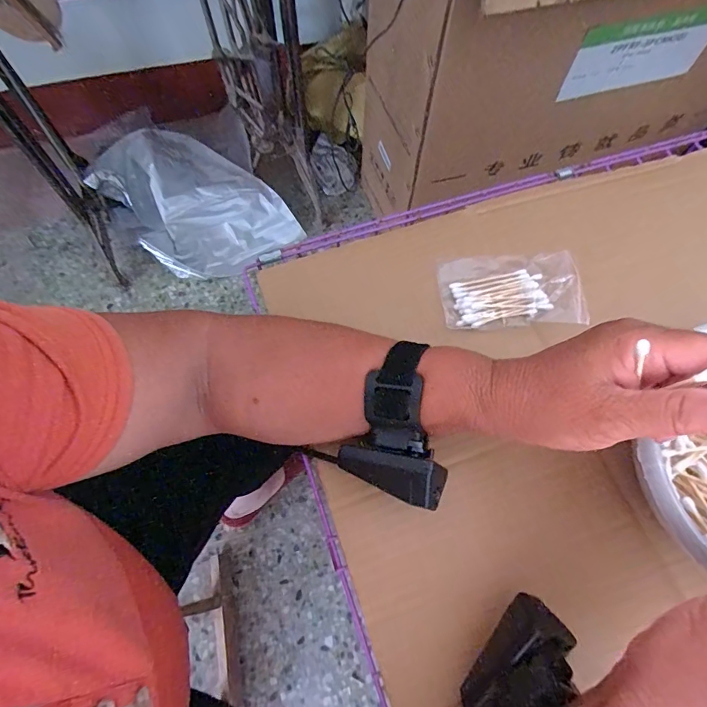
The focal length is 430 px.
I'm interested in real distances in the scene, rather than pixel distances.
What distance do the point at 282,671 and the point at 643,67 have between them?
1228mm

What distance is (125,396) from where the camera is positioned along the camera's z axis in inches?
9.63

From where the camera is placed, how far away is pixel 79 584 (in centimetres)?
23.6

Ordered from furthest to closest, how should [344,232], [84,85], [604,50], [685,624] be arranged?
[84,85]
[604,50]
[344,232]
[685,624]

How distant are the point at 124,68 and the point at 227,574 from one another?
107.7 centimetres

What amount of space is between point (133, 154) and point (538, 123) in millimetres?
808

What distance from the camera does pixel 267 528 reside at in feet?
2.713

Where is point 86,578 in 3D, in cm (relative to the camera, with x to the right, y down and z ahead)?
(-15.2, 12.8, 24.6)

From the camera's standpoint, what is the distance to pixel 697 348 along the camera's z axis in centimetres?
20.6

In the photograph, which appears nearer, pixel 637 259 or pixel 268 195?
pixel 637 259

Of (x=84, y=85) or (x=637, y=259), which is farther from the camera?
(x=84, y=85)

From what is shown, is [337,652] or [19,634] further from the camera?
[337,652]

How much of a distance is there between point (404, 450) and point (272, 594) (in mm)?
659

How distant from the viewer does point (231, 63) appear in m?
0.779

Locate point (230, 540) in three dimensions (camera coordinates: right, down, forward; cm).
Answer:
(-23.2, 35.5, 81.8)

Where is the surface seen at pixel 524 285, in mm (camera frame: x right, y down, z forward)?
(146, -58, 368)

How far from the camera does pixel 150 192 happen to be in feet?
3.014

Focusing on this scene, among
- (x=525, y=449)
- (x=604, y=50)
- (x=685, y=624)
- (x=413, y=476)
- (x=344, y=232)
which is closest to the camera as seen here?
(x=685, y=624)

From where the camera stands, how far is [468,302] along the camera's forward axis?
36.3 centimetres

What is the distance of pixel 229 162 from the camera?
3.382ft

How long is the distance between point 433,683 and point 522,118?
0.864m

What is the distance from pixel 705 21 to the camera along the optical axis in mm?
715

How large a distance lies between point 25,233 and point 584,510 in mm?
1234
